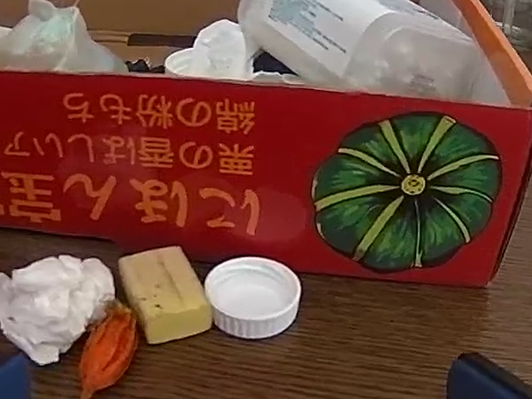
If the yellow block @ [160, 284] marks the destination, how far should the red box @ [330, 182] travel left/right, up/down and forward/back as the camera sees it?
Left by 0.052 metres; down by 0.031 metres; back by 0.000 metres

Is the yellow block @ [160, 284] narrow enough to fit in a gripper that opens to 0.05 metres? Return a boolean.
True

